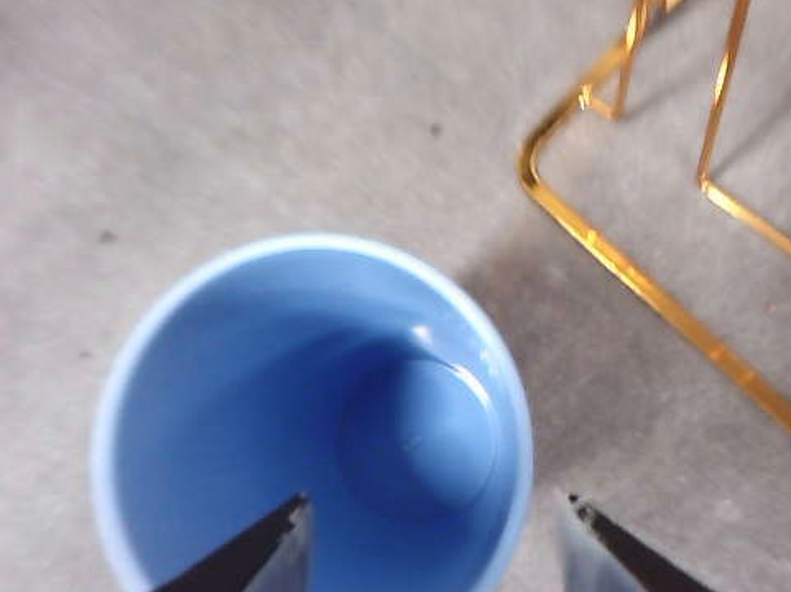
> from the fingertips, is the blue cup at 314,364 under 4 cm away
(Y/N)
N
